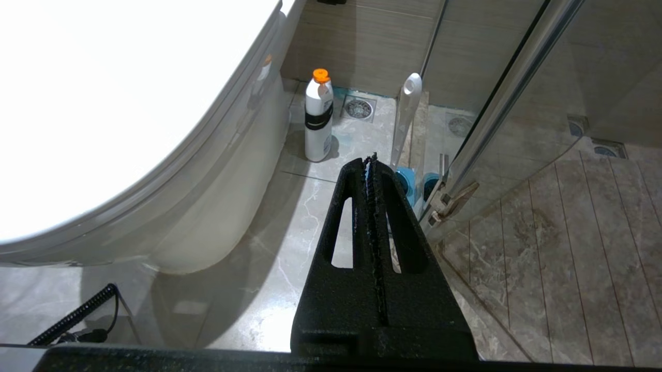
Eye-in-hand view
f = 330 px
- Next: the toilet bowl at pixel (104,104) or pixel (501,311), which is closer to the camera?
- the toilet bowl at pixel (104,104)
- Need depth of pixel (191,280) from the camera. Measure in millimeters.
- 701 millimeters
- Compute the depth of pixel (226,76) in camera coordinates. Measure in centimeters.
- 41 centimeters
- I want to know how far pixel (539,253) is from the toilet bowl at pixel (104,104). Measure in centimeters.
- 84 centimeters
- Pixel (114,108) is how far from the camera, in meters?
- 0.37 meters
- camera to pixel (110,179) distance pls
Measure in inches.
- 13 inches
